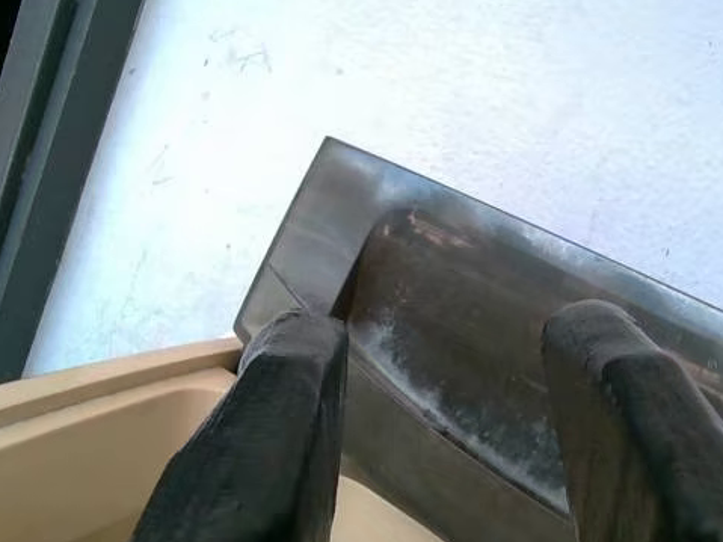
A string stretched from the spot at <369, 98> to the spot at <150, 379> would measure 28.3 centimeters.
Relative to the camera, the spot at <369, 98> sits at a depth of 50.1 centimeters.
For the spot at <260, 3> versus the spot at <676, 123>, the deeper object is the spot at <260, 3>.
The spot at <429, 147> has a depth from the camera of 48.0 centimeters.
The depth of the spot at <150, 379> is 34.0 centimeters.
